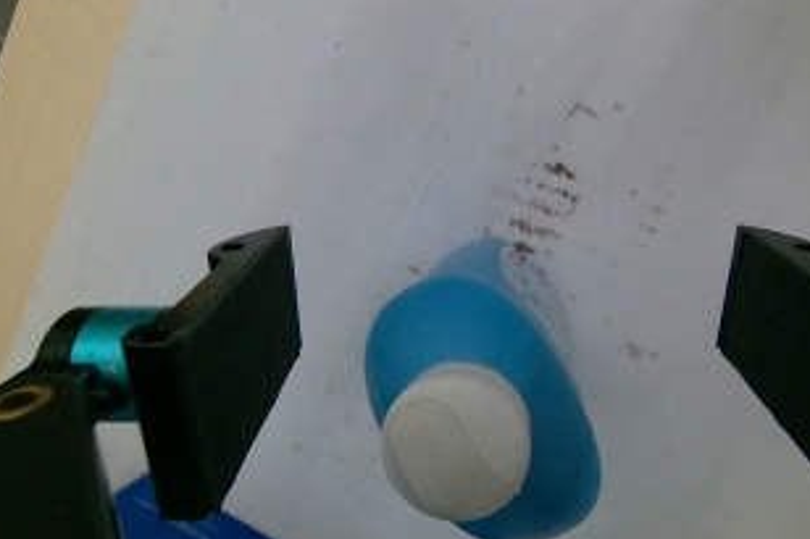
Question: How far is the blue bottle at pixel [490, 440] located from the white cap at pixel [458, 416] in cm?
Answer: 0.8 cm

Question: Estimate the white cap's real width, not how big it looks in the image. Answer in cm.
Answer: 3.0 cm

